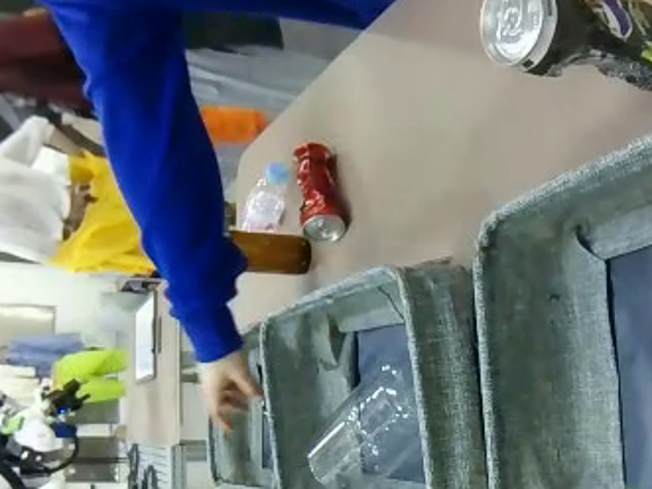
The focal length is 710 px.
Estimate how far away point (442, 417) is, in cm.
52.3
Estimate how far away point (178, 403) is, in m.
2.541
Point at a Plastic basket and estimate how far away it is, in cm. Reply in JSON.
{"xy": [450, 393], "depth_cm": 52.9}
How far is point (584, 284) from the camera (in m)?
0.471
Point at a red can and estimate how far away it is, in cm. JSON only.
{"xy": [322, 194], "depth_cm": 84.3}
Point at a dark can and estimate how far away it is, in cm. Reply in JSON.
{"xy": [568, 30], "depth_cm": 35.7}
